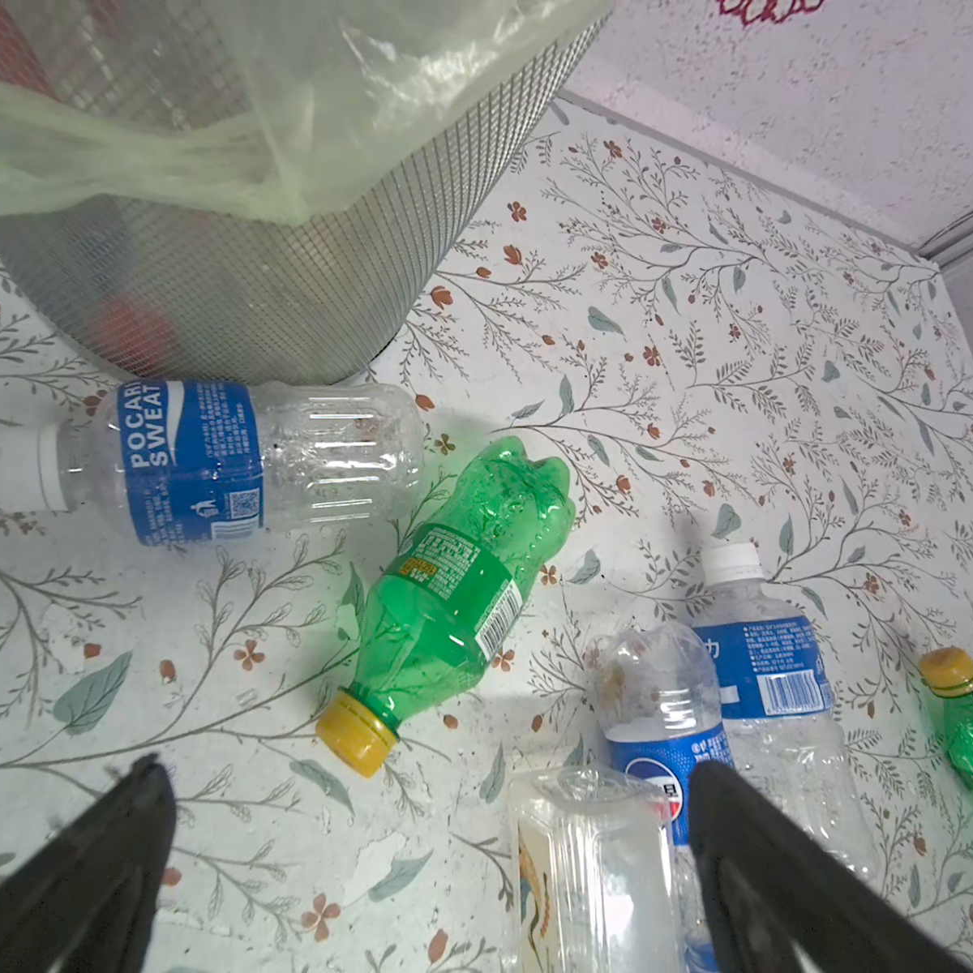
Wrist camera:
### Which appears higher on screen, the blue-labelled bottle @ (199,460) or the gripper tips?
The blue-labelled bottle @ (199,460) is higher in the camera image.

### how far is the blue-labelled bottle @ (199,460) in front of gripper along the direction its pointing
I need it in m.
The blue-labelled bottle @ (199,460) is 0.119 metres ahead.

